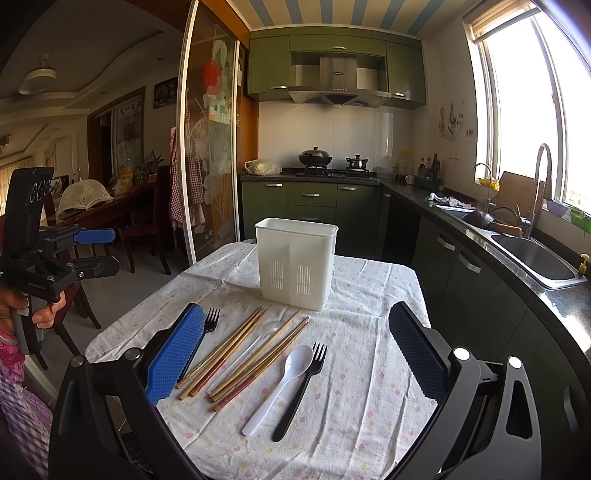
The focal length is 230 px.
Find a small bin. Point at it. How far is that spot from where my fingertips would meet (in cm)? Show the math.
Where the fingertips would meet: at (295, 306), depth ≈ 12.9 cm
Small bin: at (296, 252), depth ≈ 38.7 cm
Ahead = object depth - fingertip depth = 38.7 - 12.9 = 25.8 cm
Right of the fingertips ≈ 0.4 cm
Down from the fingertips ≈ -2.2 cm
Straight-line distance = √(ahead² + right² + down²) = √(25.8² + 0.4² + (-2.2)²) = 25.9 cm
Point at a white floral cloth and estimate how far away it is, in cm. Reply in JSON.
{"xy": [364, 410], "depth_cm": 22.3}
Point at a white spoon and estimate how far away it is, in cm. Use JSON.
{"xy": [300, 357], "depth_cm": 31.3}
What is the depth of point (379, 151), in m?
2.200
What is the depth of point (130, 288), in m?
1.579
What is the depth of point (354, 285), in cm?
50.3
